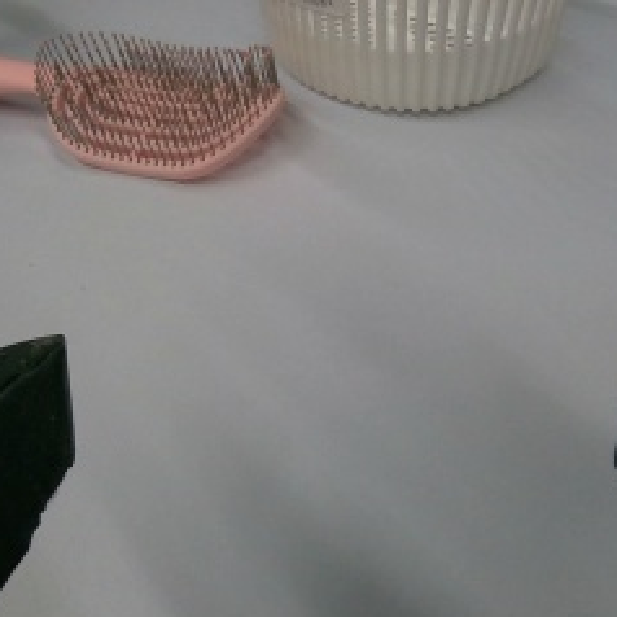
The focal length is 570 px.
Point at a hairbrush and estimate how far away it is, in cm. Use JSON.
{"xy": [159, 110], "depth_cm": 26.1}
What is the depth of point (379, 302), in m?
0.19
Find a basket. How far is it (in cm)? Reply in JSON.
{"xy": [395, 55], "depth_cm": 23.4}
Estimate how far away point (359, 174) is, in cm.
23.6
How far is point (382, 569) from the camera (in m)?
0.14
